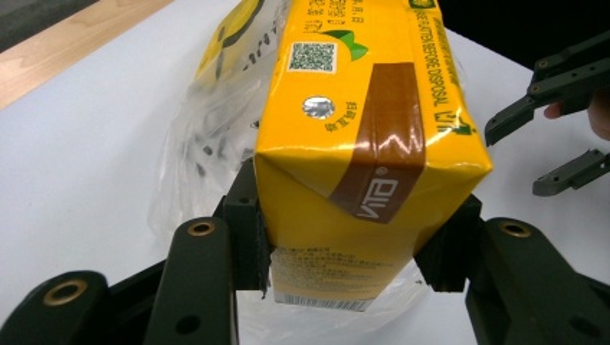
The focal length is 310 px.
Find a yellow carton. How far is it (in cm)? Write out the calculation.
Position in the image: (371, 158)
Edge pixels: (255, 155), (486, 155)
Apparent span = 486 − 255 = 231 px
True span ≈ 4.4 cm
Distance = focal length × true span ÷ apparent span = 310 × 4.4 ÷ 231 = 5.9 cm
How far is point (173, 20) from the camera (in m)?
0.319
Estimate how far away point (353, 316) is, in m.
0.217
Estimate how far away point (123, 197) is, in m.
0.226
